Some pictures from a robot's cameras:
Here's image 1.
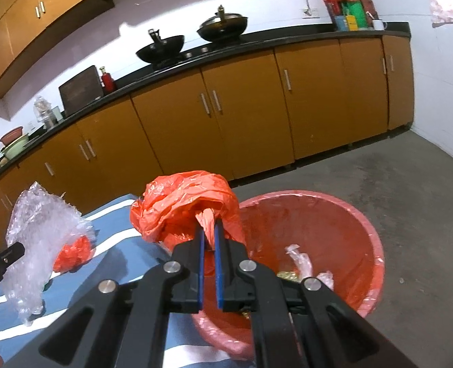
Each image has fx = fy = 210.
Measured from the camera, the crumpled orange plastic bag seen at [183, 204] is 0.12 m away.
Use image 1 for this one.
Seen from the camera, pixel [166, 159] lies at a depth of 1.12 m.
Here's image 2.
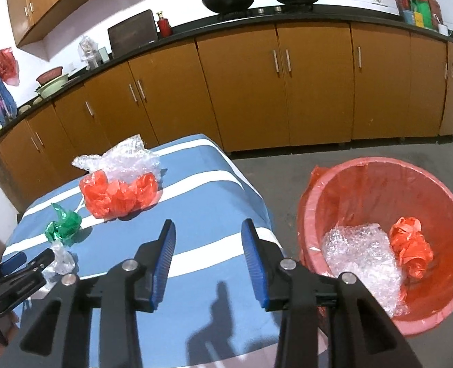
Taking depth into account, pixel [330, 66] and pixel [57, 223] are 1.13 m apart.
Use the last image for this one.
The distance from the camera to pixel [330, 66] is 0.80 m.
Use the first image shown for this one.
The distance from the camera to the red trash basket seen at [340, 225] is 0.31 m.
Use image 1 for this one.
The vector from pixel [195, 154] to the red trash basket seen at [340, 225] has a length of 0.92 m.
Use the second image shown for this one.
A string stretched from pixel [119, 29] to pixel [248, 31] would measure 1.13 m.
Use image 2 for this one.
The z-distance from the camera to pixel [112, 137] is 1.21 m.
